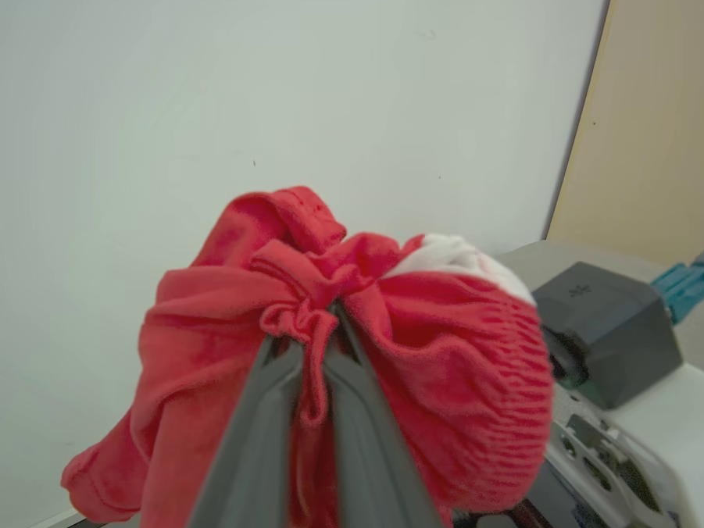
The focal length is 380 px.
Depth of the spot at pixel (22, 497) from the viewer, in cm? A rough figure will do. Format: JSON Answer: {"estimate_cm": 47}
Depth of the spot at pixel (198, 15) from the viewer, in cm? A rough figure will do. Format: JSON Answer: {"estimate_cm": 49}
Depth of the spot at pixel (155, 223) from the viewer, in cm? A rough figure will do. Format: JSON Answer: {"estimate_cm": 52}
Depth of the spot at pixel (48, 209) from the viewer, in cm? A rough figure will do. Format: JSON Answer: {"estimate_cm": 42}
Depth of the spot at pixel (513, 204) from the viewer, in cm? A rough figure will do. Format: JSON Answer: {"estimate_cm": 139}
